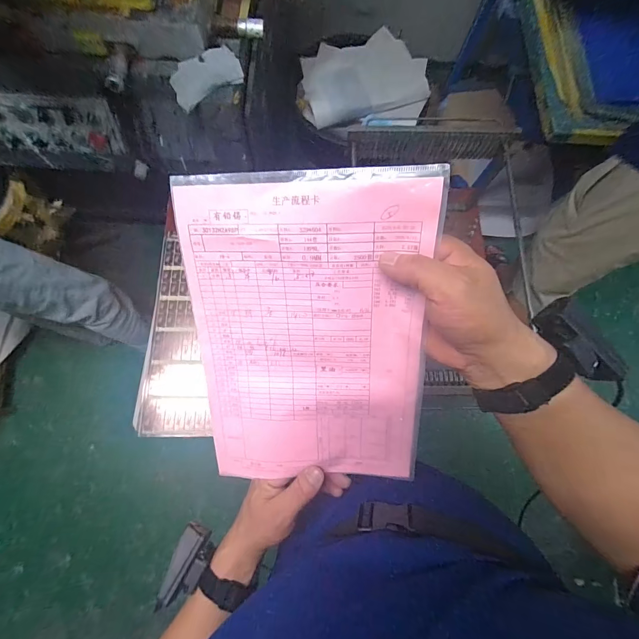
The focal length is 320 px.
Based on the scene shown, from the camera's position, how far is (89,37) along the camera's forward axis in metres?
0.636

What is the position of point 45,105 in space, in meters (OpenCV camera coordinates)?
(-0.633, -0.494, 0.729)

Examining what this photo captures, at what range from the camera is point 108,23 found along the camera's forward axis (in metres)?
0.619

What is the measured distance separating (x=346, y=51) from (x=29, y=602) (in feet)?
7.356

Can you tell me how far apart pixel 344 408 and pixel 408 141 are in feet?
2.359

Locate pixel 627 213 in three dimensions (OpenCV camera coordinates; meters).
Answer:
(0.667, -0.229, 0.683)

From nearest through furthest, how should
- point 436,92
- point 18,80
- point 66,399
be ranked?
point 18,80, point 66,399, point 436,92

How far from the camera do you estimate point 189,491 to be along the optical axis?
127.4cm

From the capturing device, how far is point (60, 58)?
0.671 meters

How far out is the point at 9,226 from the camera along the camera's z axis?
1.022 m

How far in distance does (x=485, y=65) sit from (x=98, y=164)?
1.747 m

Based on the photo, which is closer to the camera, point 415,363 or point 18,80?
point 415,363

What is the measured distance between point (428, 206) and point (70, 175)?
4.691ft

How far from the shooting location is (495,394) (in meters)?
0.265

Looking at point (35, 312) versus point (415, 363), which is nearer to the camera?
point (415, 363)

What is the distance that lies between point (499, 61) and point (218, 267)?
192.5cm

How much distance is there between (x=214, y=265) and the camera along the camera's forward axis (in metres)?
0.278

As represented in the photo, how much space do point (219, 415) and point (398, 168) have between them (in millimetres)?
288

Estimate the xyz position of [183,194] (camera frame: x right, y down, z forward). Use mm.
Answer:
(-111, -102, 258)

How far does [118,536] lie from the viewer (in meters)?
1.258

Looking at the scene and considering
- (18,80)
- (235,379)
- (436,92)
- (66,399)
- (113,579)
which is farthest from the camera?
(436,92)

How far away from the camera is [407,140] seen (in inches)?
30.34

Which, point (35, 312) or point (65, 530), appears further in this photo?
point (65, 530)
